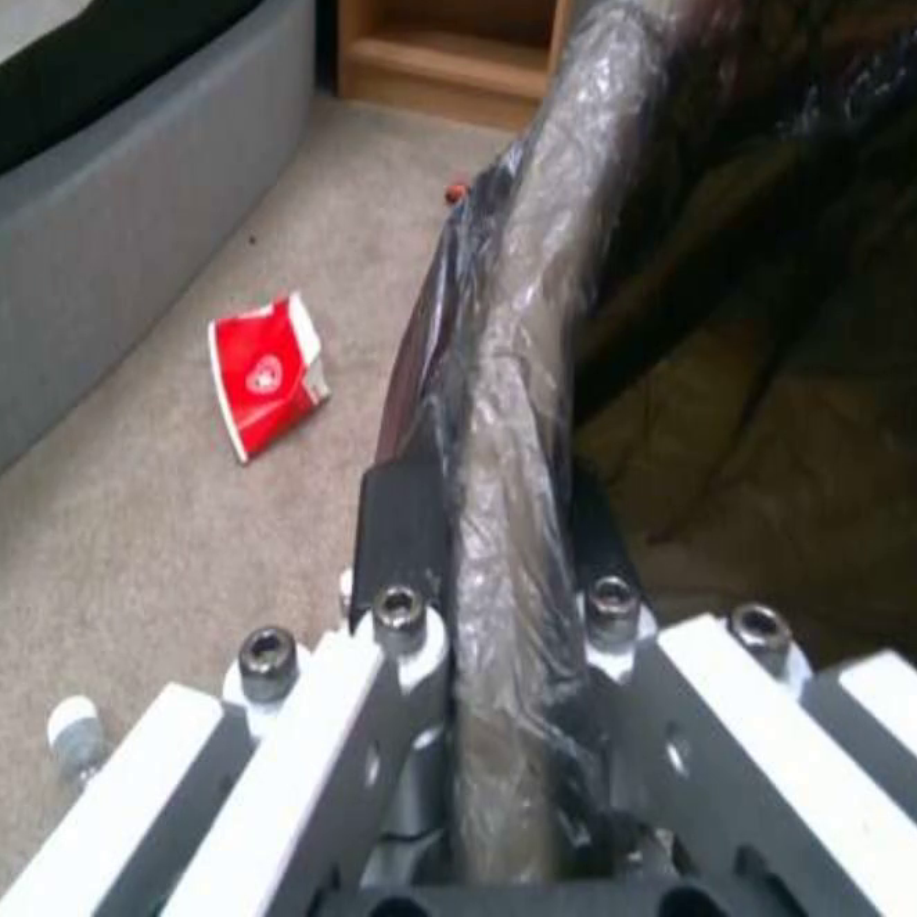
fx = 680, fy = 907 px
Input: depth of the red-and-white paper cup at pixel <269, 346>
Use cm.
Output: Maybe 68.8 centimeters.
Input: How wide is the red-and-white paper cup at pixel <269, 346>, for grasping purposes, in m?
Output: Probably around 0.101 meters.
